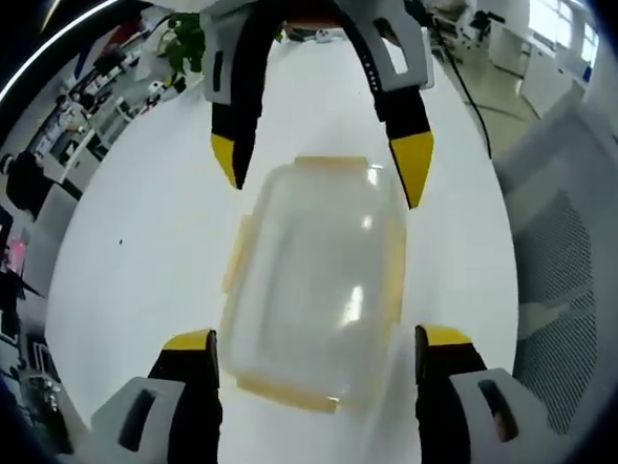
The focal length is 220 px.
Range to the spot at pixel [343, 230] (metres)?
The camera is 0.225m from the spot at pixel [343, 230].
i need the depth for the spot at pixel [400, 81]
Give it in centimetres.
About 7.6cm from the camera.
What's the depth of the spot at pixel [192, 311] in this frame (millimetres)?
220mm, roughly.
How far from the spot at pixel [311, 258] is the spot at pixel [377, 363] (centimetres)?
Looks like 11.9cm.
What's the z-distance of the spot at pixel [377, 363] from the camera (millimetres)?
The camera is 162mm from the spot at pixel [377, 363].
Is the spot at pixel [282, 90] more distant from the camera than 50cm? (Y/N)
N
